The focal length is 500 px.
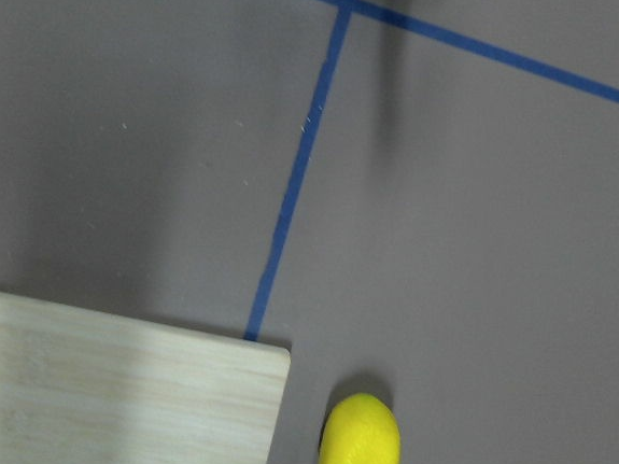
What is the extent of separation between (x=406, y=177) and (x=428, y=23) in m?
0.112

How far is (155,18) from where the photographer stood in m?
0.339

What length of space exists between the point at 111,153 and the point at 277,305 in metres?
0.157

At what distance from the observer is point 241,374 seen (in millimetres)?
351

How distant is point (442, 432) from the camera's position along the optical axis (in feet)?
1.265

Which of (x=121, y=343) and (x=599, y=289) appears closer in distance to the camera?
(x=121, y=343)

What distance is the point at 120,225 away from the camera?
346mm

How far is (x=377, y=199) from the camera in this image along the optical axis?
367 mm

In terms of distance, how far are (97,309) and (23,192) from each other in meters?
0.094

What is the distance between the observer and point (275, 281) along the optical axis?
0.362m

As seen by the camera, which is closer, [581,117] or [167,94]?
[167,94]

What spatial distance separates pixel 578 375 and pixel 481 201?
163mm

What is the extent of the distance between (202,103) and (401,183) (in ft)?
0.502

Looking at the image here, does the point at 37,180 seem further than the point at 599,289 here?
No

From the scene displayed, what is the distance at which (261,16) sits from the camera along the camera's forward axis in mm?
347

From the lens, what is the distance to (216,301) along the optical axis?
35.8 cm

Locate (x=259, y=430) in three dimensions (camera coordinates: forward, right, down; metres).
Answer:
(0.355, -0.035, 0.142)

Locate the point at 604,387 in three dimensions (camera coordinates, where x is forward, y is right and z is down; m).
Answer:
(0.401, 0.239, 0.126)

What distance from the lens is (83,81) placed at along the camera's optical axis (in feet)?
1.103

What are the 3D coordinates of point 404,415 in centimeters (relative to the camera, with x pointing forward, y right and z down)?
(38.1, 7.3, 14.0)

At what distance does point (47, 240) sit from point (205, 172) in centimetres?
11.6
